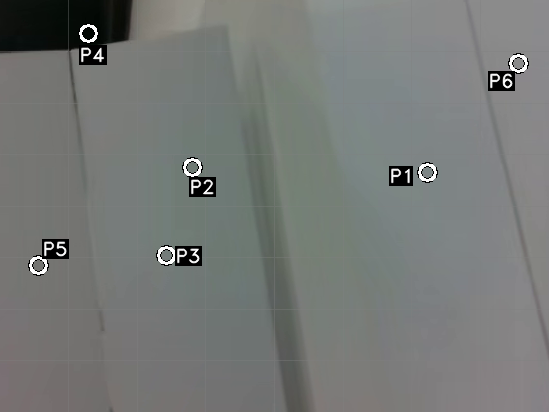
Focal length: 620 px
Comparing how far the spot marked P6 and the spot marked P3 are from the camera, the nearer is the spot marked P6.
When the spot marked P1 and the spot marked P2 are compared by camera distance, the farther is the spot marked P2.
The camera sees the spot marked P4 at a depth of three hundred eighteen centimetres.
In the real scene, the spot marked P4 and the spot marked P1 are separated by two hundred eighty-two centimetres, point to point.
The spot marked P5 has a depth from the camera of one hundred thirty-nine centimetres.
